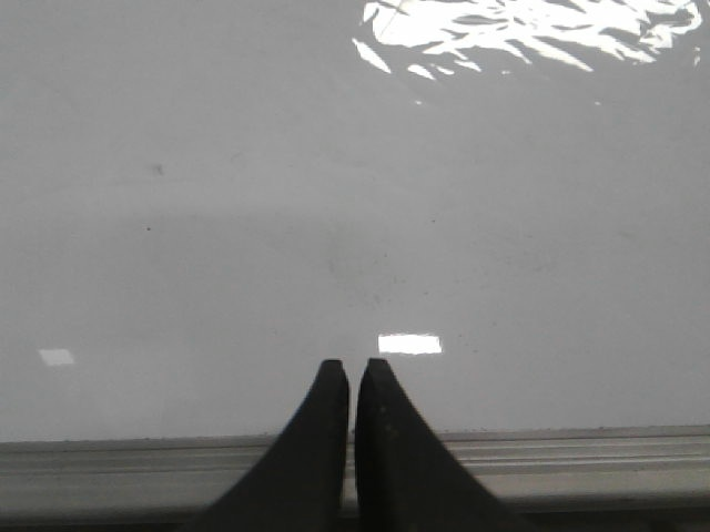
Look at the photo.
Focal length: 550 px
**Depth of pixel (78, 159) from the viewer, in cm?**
Approximately 15.7 cm

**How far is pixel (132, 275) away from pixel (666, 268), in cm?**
Approximately 15.1 cm

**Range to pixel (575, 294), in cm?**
Approximately 15.7 cm

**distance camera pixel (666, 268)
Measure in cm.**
Approximately 15.8 cm

